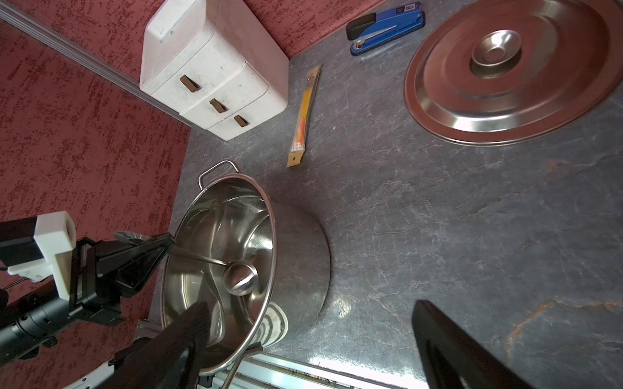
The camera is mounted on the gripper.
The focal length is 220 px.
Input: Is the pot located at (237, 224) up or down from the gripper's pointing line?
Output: For pointing at the pot located at (237, 224), the required vertical shift in the gripper's frame is down.
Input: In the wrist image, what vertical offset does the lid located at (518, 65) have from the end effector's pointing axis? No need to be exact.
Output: Around 4 inches up, I think.
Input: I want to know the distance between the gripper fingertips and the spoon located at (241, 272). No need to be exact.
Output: Around 16 inches, I'd say.
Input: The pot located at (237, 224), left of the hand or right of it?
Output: Left.
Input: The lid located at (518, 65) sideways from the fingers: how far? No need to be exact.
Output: My estimate is 12 inches to the right.
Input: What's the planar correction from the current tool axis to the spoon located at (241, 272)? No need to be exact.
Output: It's 6 inches to the left and 10 inches down in the gripper's frame.
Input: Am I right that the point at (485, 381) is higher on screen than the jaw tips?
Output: No.
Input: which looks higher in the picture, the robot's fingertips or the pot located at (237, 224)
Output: The pot located at (237, 224) is higher in the picture.
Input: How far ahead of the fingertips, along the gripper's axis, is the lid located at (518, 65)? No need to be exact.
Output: Around 12 inches to go.
